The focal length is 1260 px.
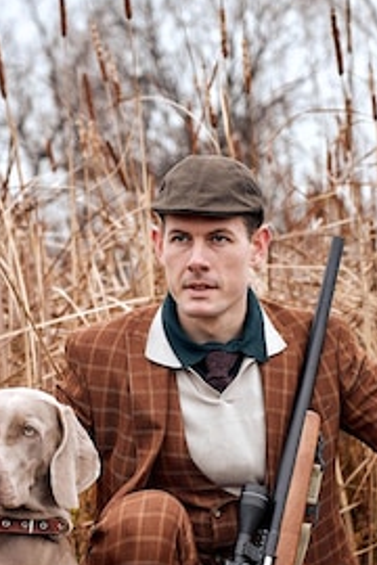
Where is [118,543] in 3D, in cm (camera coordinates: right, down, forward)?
(-16, 61, 294)

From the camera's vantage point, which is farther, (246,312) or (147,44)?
(147,44)

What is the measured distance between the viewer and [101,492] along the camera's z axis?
338cm

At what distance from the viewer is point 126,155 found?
15.0ft

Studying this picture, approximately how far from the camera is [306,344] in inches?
131

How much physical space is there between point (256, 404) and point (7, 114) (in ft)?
3.86

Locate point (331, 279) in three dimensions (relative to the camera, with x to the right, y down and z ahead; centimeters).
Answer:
(37, -1, 330)

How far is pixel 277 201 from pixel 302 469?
2.61 meters

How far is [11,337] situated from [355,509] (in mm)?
1434

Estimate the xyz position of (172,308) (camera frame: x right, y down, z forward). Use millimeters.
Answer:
(-41, 69, 3306)

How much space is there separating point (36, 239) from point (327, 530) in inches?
58.2

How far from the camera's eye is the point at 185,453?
10.5ft

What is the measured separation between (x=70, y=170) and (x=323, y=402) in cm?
139

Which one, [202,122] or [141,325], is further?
[202,122]

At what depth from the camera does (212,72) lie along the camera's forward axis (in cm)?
429

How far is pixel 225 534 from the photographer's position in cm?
321

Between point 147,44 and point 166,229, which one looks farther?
point 147,44

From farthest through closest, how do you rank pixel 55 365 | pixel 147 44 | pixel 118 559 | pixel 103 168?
pixel 147 44 → pixel 103 168 → pixel 55 365 → pixel 118 559

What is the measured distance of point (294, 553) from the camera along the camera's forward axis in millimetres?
2974

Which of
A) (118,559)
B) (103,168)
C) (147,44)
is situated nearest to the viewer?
(118,559)

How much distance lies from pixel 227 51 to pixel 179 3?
738 inches

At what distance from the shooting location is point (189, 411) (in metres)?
3.22

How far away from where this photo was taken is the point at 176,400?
10.5 ft
